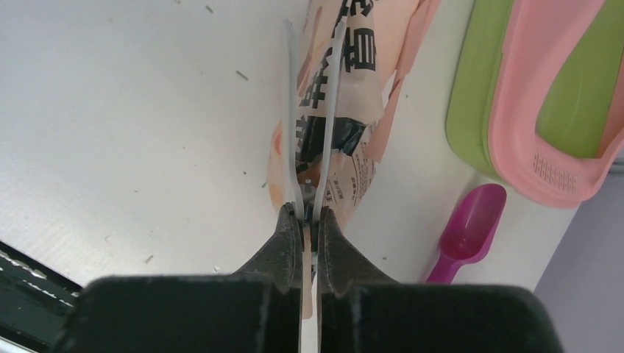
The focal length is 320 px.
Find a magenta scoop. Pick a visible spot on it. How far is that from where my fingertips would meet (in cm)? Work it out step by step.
Where the fingertips would meet: at (311, 212), depth ≈ 14.9 cm
Magenta scoop: at (469, 232), depth ≈ 43.0 cm
Forward = object depth − fingertip depth = 43.0 − 14.9 = 28.1 cm
Right of the fingertips ≈ 21.2 cm
Down from the fingertips ≈ 5.9 cm
Distance = √(forward² + right² + down²) = √(28.1² + 21.2² + 5.9²) = 35.7 cm
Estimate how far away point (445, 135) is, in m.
0.43
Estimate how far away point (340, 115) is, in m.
0.16
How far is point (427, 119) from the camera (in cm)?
41.1
